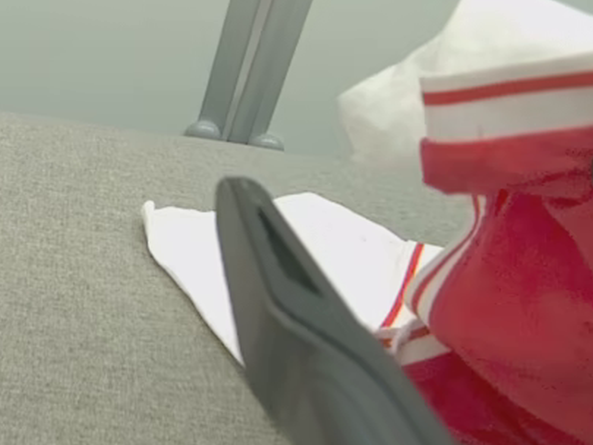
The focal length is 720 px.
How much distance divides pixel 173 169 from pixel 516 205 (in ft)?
0.83

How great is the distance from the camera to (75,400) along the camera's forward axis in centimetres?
25.1

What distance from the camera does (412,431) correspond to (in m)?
0.08

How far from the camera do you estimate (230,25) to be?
0.75 m

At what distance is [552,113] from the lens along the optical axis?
18.0 cm

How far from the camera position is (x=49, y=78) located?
28.51 inches

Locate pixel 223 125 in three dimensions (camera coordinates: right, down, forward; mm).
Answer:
(-78, -108, 812)

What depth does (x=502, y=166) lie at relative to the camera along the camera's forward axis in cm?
18.8

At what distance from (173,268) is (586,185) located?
0.18m

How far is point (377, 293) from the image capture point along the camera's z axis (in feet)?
1.16

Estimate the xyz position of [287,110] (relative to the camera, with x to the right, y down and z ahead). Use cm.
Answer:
(-1.0, -12.2, 81.2)

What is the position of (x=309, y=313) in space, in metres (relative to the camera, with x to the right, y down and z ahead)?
(0.001, 0.010, 0.088)

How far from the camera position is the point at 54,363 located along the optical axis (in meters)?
0.26

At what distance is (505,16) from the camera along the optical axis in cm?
19.5

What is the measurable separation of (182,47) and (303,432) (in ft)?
2.31

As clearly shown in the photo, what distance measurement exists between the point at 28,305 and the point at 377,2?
580 millimetres
